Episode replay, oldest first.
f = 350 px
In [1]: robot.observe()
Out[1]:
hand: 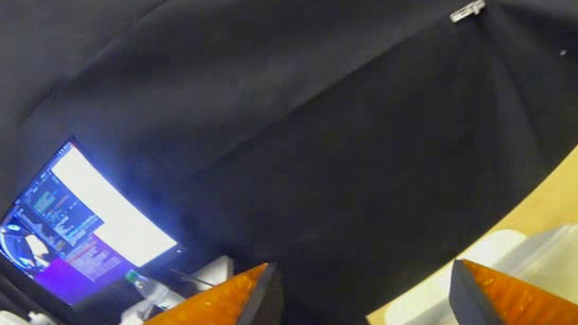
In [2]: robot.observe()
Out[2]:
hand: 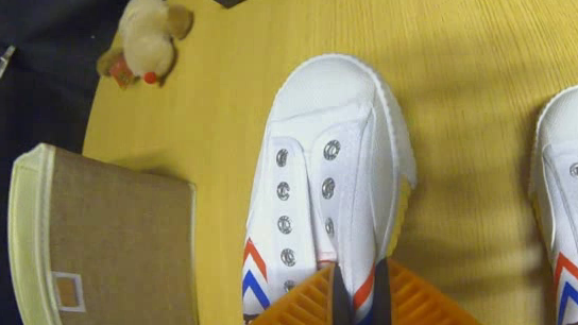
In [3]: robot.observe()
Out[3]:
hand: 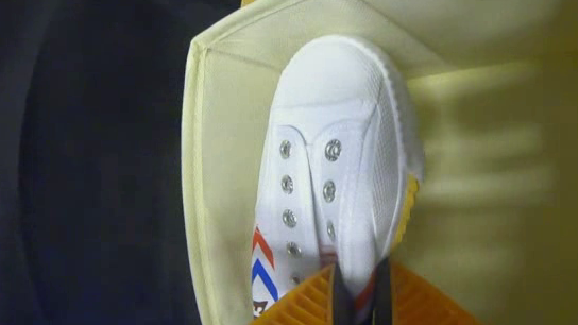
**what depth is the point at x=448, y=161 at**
23.3 cm

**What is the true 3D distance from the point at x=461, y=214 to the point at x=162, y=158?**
67.1 cm

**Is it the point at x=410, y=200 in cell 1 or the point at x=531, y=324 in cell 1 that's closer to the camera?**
The point at x=531, y=324 in cell 1

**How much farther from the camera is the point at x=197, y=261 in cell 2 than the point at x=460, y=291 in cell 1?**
23.2 cm

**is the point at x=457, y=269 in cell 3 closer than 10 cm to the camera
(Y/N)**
N

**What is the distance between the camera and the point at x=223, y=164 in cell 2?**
35.2 cm

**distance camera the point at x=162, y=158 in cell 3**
75.5 cm

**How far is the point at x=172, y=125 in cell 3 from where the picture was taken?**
76.9 cm

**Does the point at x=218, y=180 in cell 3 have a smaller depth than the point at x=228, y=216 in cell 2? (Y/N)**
Y

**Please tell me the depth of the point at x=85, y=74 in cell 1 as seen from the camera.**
71.2 cm

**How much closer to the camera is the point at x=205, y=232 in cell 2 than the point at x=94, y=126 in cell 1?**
40.3 cm

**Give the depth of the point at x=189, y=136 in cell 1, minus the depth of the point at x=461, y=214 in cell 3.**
54.4 cm

